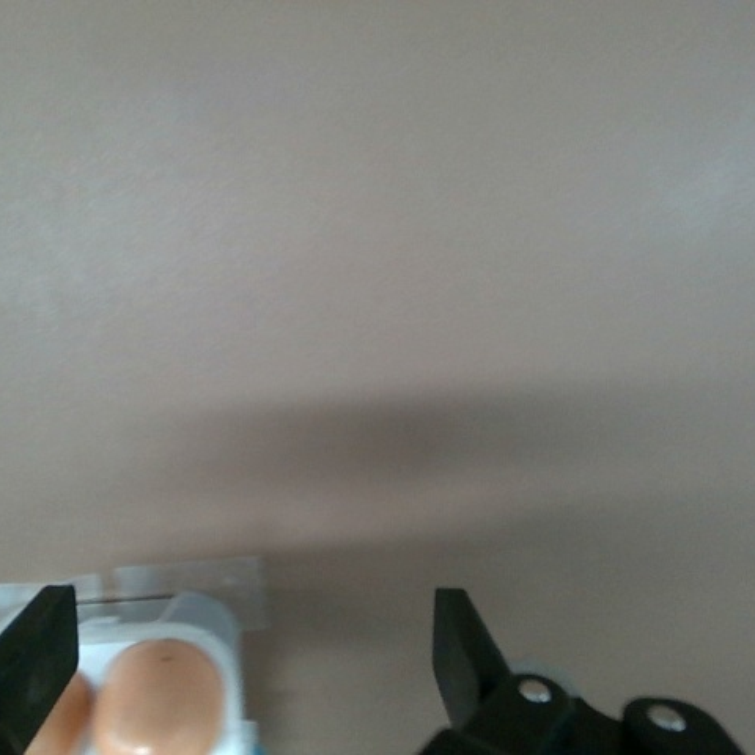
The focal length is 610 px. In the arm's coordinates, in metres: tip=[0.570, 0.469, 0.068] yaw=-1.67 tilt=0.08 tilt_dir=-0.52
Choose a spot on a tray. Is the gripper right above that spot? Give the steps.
Tray: at (216, 618)
Spot straight below the gripper: (265, 523)
Error right in the picture ≈ -0.019 m
Error up in the picture ≈ -0.032 m
Picture right, in the arm's axes = (cos(yaw), sin(yaw)) = (cos(-1.67), sin(-1.67)) = (-0.099, -0.995)
Picture up, in the arm's axes = (-sin(yaw), cos(yaw)) = (0.995, -0.099)
Move = error right * picture right + error up * picture up = -0.019 * (-0.099, -0.995) + (-0.032) * (0.995, -0.099) = (-0.030, 0.022) m
Goal = tip + move = (0.570, 0.469) + (-0.030, 0.022) = (0.540, 0.491) m
Distance to move = sqrt((-0.030)^2 + 0.022^2) = 0.037 m
Lined up (within 0.02 m)? 0.037 >= 0.02, so no
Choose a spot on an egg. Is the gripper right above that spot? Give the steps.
Egg: at (159, 699)
Spot straight below the gripper: (265, 523)
Error right in the picture ≈ -0.033 m
Error up in the picture ≈ -0.042 m
Picture right, in the arm's axes = (cos(yaw), sin(yaw)) = (cos(-1.67), sin(-1.67)) = (-0.099, -0.995)
Picture up, in the arm's axes = (-sin(yaw), cos(yaw)) = (0.995, -0.099)
Move = error right * picture right + error up * picture up = -0.033 * (-0.099, -0.995) + (-0.042) * (0.995, -0.099) = (-0.039, 0.037) m
Goal = tip + move = (0.570, 0.469) + (-0.039, 0.037) = (0.531, 0.506) m
Distance to move = sqrt((-0.039)^2 + 0.037^2) = 0.054 m
Lined up (within 0.02 m)? 0.054 >= 0.02, so no
